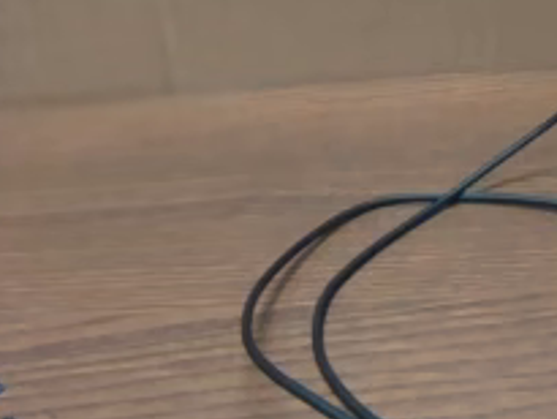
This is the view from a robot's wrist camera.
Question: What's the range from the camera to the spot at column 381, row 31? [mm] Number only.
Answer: 614

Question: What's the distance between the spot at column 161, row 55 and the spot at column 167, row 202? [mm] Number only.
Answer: 168

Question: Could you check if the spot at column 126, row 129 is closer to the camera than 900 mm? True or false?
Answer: true

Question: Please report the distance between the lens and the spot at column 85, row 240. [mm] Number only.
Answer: 497

